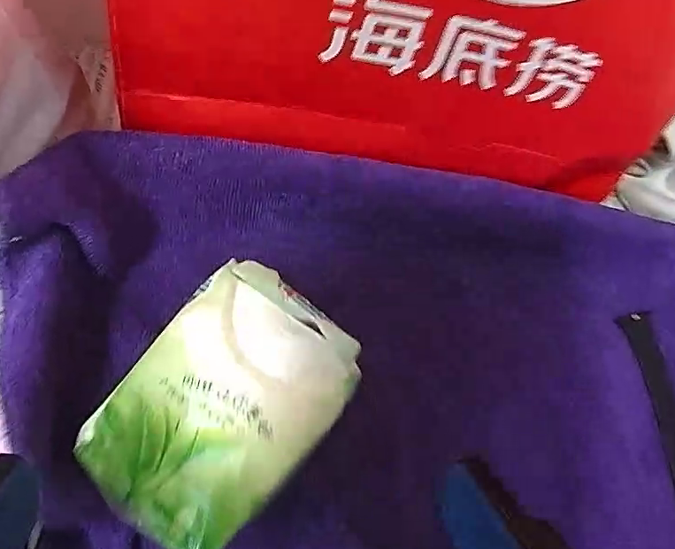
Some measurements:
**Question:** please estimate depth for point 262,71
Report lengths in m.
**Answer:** 0.167 m

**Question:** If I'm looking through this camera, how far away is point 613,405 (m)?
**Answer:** 0.219 m

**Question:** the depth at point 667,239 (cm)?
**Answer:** 24.3 cm

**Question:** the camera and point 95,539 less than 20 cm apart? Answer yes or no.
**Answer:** Yes

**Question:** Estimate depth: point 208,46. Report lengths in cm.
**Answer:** 15.6 cm

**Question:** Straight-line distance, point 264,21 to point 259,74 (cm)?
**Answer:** 2.2 cm

